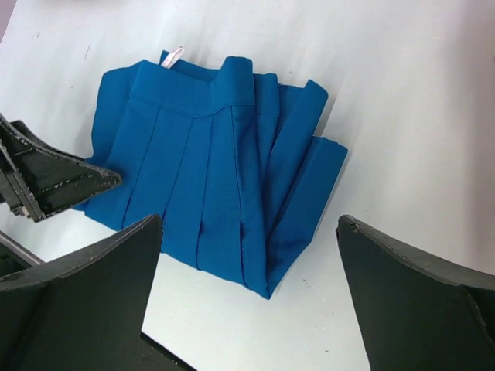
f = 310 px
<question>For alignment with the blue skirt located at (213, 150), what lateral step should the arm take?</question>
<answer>0.032 meters left.</answer>
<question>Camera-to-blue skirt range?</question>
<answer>Roughly 0.304 meters.</answer>
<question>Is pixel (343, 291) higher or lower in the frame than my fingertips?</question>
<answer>Lower.</answer>
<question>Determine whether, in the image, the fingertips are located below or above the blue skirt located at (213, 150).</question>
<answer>Below.</answer>
